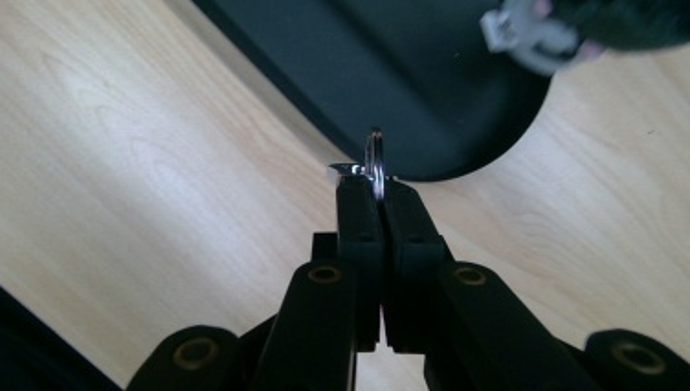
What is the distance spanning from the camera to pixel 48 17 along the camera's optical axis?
250 mm

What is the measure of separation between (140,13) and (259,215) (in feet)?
0.491

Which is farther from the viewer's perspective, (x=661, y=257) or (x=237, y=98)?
(x=661, y=257)

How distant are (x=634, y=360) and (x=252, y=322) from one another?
0.830ft

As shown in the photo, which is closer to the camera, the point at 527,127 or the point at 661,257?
the point at 527,127

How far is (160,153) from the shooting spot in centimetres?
26.2

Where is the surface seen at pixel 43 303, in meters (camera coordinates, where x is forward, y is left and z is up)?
(0.271, 0.210, -0.075)

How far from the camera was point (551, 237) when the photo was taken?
10.87 inches

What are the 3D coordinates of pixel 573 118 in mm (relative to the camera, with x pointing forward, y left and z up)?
(267, -153, 51)

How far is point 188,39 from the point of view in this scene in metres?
0.254

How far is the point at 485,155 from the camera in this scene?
265 millimetres

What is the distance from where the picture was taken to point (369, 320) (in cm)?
8.1

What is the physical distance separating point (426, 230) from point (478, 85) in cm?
20.6

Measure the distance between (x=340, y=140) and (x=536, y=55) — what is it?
0.400ft

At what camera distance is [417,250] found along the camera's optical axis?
7.9 centimetres

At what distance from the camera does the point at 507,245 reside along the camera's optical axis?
0.276m

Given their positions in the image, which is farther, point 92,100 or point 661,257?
point 661,257

